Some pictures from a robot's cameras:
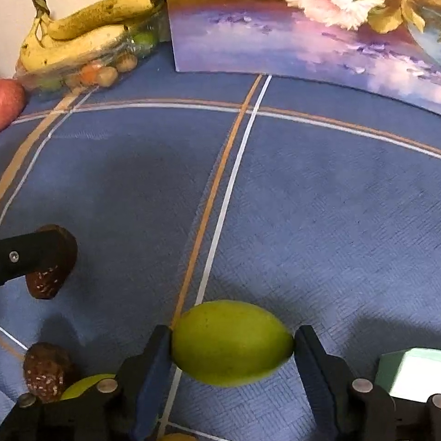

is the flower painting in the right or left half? right
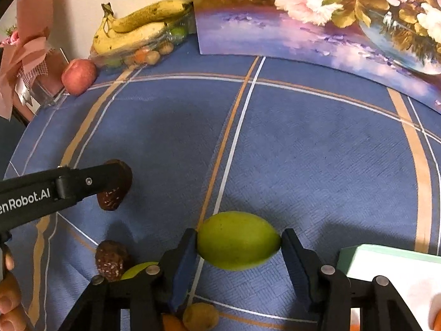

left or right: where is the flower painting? right
